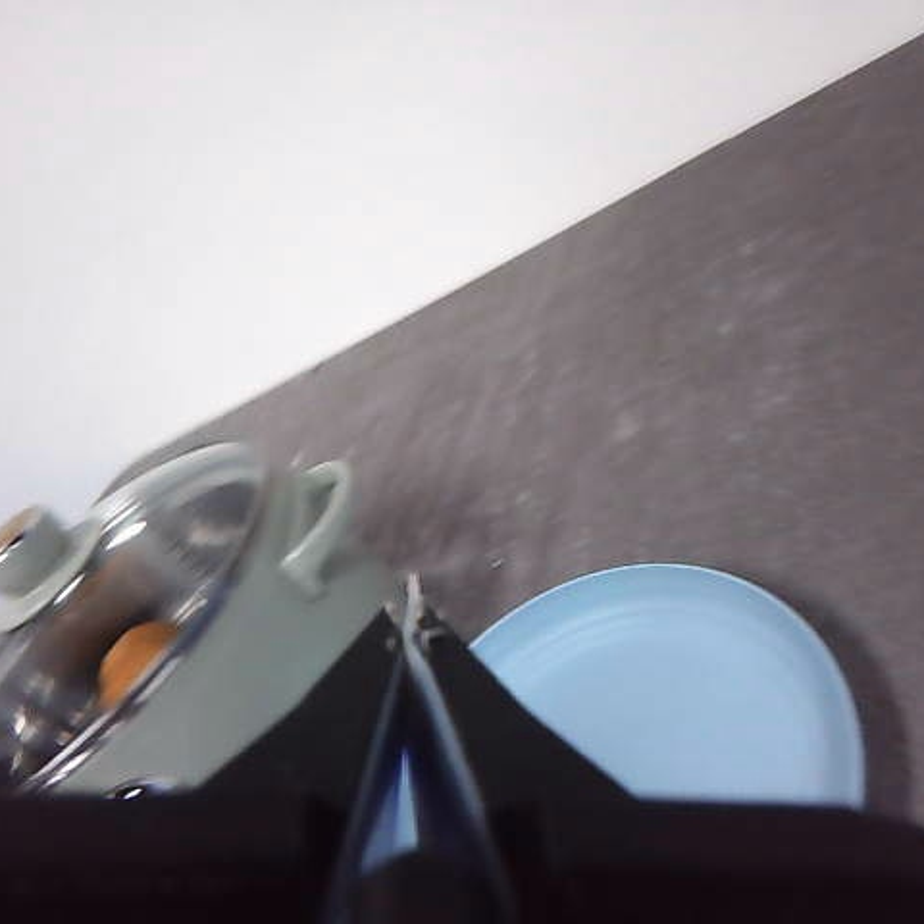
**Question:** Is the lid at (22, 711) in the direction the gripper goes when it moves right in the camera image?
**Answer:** no

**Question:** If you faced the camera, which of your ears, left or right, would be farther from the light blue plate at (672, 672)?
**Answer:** right

